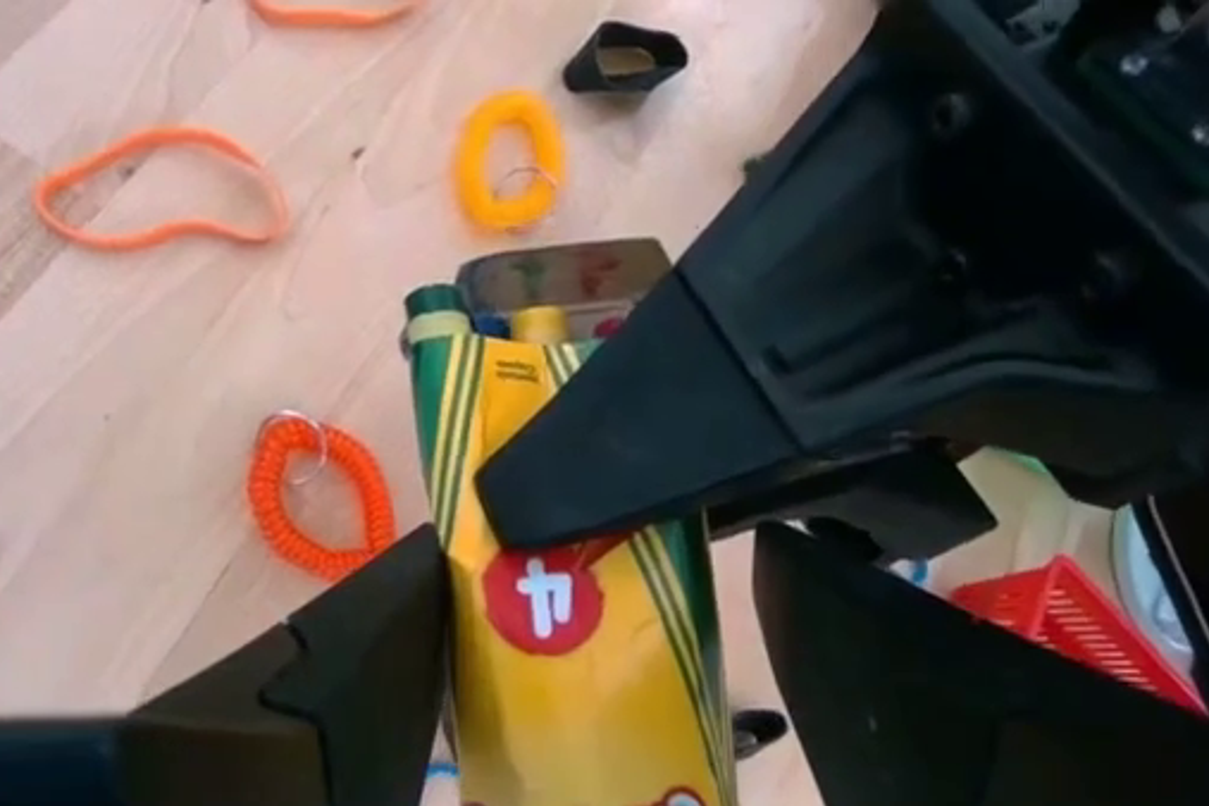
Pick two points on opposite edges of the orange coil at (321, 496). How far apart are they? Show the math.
Real size ≈ 4.4 cm
Endpoints: (289, 561), (351, 437)
Size in pixels = sqrt((351 - 289)^2 + (561 - 437)^2) = 139 px
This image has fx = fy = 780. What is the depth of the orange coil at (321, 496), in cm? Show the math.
Depth = focal length * real size / size in pixels = 780 * 4.4 / 139 = 24.7 cm
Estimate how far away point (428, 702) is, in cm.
8.8
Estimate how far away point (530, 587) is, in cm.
9.6
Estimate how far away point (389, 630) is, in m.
0.072
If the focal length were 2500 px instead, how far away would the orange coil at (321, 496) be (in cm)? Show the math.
Depth = focal length * real size / size in pixels = 2500 * 4.4 / 139 = 79.1 cm
